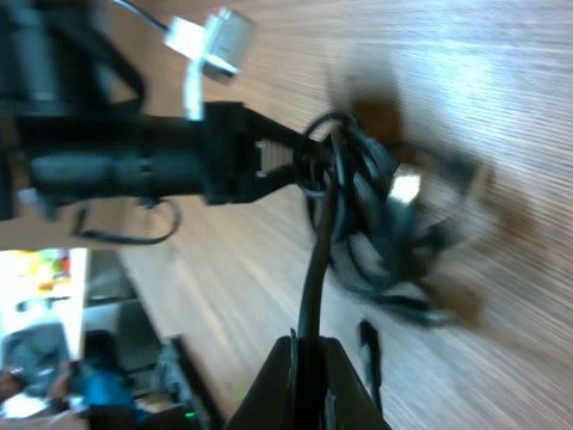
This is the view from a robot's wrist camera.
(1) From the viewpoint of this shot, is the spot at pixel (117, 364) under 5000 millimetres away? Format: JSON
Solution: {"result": true}
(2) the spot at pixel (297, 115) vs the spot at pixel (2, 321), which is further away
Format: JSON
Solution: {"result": "spot at pixel (2, 321)"}
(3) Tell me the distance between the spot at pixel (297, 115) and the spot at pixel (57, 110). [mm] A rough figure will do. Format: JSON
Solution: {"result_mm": 195}
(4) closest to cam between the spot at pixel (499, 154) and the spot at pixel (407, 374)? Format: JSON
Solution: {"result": "spot at pixel (499, 154)"}
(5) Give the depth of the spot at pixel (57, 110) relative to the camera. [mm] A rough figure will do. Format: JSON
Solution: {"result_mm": 226}
